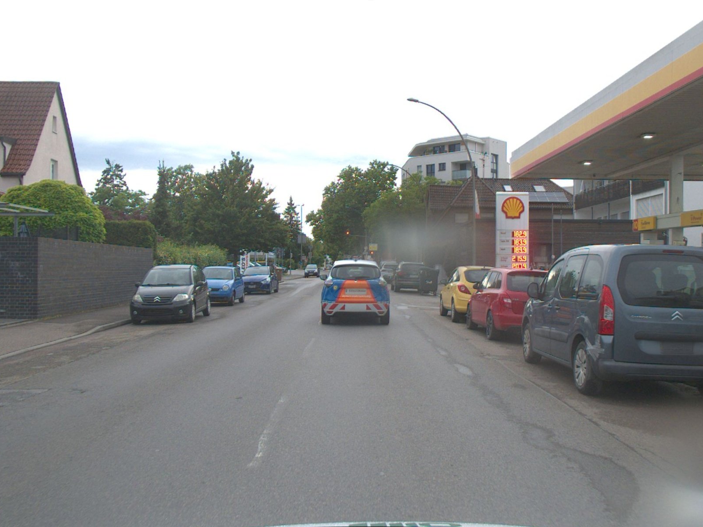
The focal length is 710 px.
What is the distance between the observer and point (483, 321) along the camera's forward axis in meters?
15.5

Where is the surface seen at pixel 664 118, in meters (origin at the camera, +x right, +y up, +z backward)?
(8.35, 3.70, -18.76)

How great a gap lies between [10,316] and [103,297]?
5.01m

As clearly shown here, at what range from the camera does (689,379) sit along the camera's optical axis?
25.8 feet

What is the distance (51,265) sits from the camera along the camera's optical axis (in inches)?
742

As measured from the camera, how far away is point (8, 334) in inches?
594

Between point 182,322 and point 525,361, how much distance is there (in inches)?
431

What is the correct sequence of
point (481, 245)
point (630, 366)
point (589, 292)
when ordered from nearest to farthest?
point (630, 366), point (589, 292), point (481, 245)

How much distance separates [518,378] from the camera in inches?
373

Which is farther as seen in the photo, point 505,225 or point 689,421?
point 505,225

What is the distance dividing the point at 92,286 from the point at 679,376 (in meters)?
18.0

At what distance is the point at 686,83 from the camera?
47.8 feet

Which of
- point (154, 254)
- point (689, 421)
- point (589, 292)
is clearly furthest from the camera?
point (154, 254)

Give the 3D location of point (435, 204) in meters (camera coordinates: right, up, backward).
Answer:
(7.73, 5.16, -65.26)

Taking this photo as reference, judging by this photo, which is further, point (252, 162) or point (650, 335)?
point (252, 162)

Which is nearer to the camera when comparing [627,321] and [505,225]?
[627,321]

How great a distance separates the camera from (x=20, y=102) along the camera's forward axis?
1503 inches

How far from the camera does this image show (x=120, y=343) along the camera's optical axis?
1438 centimetres

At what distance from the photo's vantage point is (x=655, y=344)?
7.92 m

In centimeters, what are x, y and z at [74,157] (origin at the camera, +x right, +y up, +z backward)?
(-1603, 583, -4145)

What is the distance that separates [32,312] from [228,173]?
3533cm

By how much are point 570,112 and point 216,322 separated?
12545 millimetres

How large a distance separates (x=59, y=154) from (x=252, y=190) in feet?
47.7
